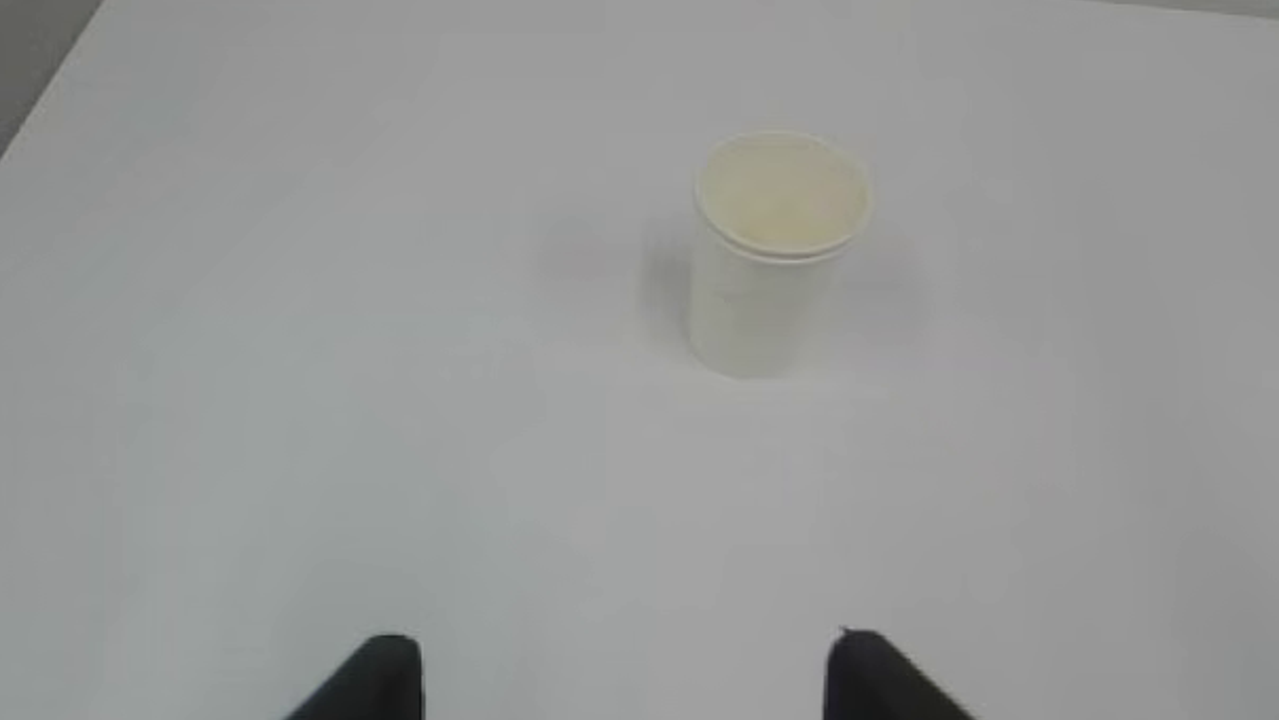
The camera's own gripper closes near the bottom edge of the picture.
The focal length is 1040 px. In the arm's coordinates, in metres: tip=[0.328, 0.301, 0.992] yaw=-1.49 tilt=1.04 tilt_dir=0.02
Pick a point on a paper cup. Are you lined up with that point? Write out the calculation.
Paper cup: pixel (782, 198)
Spot straight below the gripper: below the image
Error right in the image ≈ 0.091 m
Error up in the image ≈ 0.314 m
Image right, in the arm's axes = (cos(yaw), sin(yaw)) = (cos(-1.49), sin(-1.49)) = (0.081, -0.997)
Image up, in the arm's axes = (-sin(yaw), cos(yaw)) = (0.997, 0.081)
Move = error right × image right + error up × image up = 0.091 × (0.081, -0.997) + 0.314 × (0.997, 0.081) = (0.320, -0.065) m
New position = tip + move = (0.328, 0.301) + (0.320, -0.065) = (0.648, 0.236) m
Distance to move = √(0.320² + (-0.065)²) = 0.327 m
Lined up (within 0.02 m)? 0.327 ≥ 0.02, so no
